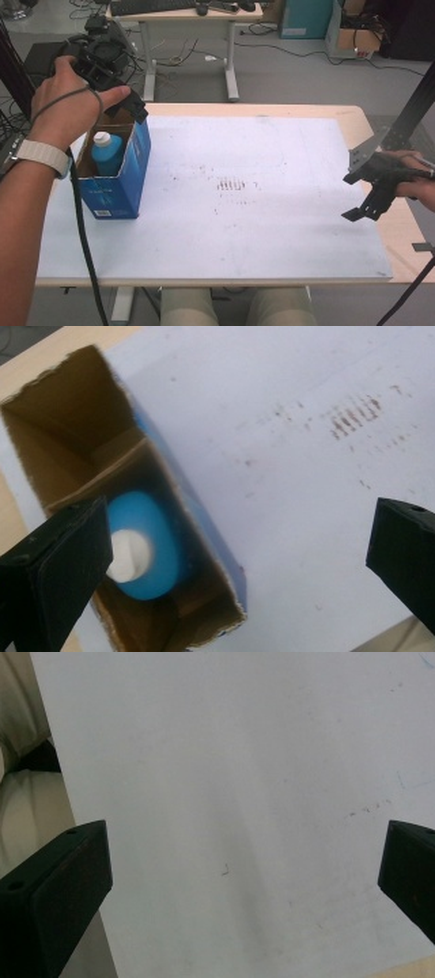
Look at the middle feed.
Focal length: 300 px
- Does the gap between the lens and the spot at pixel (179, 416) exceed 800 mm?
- no
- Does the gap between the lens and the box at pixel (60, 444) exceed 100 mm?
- yes
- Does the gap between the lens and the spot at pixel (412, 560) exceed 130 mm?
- no
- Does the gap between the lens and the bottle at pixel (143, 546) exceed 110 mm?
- yes
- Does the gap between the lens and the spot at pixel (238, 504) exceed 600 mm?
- no
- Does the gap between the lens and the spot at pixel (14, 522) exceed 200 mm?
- yes
